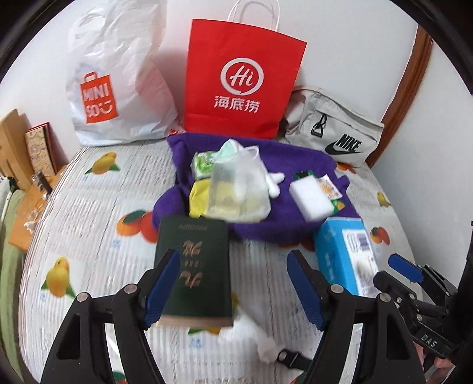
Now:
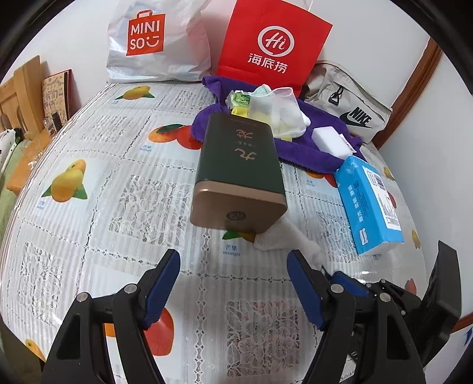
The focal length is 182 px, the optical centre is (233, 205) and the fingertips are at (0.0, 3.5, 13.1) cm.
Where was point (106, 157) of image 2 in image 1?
[83, 255]
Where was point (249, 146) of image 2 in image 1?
[195, 267]
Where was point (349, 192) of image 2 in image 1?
[326, 261]
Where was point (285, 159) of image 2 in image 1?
[253, 238]
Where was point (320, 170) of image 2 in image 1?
[293, 240]
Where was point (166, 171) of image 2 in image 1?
[135, 272]
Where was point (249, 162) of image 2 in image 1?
[194, 289]
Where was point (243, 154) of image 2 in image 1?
[189, 279]
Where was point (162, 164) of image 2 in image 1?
[131, 263]
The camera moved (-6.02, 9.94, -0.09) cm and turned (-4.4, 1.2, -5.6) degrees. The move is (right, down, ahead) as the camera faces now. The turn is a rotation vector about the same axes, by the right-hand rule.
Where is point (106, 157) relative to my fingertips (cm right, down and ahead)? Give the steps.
Match in image 1: (83, 255)
Lens distortion: too large to triangulate
Estimated depth ≈ 18.9 cm
Right of the camera ≈ -16.6 cm
Down from the camera ≈ -6.2 cm
Offset = (right, down, depth) - fingertips = (-16.6, -6.2, 18.9) - (0.0, 3.5, 13.1) = (-16.6, -9.7, 5.8) cm
Between the fingers? no
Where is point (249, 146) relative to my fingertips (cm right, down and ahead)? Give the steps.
Match in image 1: (195, 267)
Lens distortion: small
With the camera's turn undone = (195, 267) rotated by (4.4, -1.2, 5.6) degrees = (187, 248)
Disparity in y = 248 - 146 = 102 px
Pixels from centre = 248 - 205 = 43 px
Depth = (focal length × move down - pixels from centre × move ahead) / disparity = (182 × 9.94 - 43 × (-0.09)) / 102 = (1809.08 - (-3.87)) / 102 = 1812.95 / 102 = 17.8 cm
Right of the camera ≈ 1.6 cm
Down from the camera ≈ -5.9 cm
Offset = (right, down, depth) - fingertips = (1.6, -5.9, 17.8) - (0.0, 3.5, 13.1) = (1.6, -9.4, 4.7) cm
Between the fingers? no
